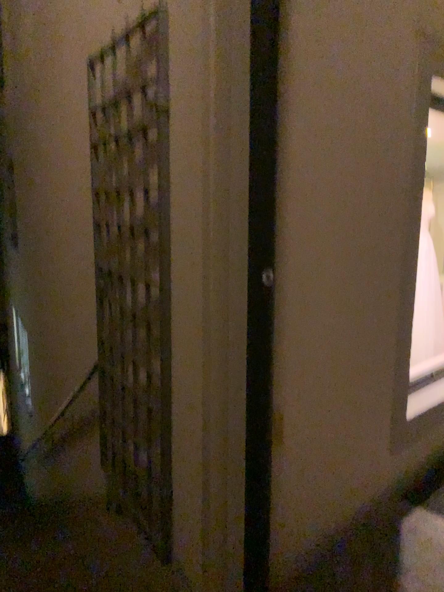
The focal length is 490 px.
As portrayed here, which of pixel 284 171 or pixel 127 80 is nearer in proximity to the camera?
pixel 284 171

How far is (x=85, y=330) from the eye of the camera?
13.6 ft

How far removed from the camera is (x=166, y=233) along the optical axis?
1.76 m

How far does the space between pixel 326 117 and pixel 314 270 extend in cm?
56

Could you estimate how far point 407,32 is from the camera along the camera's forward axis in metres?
2.11

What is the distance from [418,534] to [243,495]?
102cm

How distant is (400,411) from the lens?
2.59 metres

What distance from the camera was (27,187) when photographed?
4391mm

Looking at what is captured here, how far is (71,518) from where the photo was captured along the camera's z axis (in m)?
2.22

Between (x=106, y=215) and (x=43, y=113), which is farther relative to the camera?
(x=43, y=113)

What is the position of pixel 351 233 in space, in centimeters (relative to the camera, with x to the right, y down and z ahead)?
(54, -23, 203)

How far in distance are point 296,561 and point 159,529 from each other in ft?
1.92

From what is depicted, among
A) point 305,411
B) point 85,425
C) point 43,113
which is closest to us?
point 305,411

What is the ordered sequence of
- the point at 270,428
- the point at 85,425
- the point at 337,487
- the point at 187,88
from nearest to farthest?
the point at 187,88
the point at 270,428
the point at 337,487
the point at 85,425

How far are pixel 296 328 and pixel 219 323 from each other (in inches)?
15.4

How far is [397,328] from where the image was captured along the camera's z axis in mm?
2467

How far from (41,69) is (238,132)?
342cm

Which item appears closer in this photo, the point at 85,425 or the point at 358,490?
the point at 358,490

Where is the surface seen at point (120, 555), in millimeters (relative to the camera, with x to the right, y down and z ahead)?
(-407, 1073, 1982)

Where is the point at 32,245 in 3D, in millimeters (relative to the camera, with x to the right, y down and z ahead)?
(-1727, -406, 4488)

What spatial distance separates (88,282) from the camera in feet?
13.1

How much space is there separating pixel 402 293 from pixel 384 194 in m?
0.55

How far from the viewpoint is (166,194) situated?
1.73m
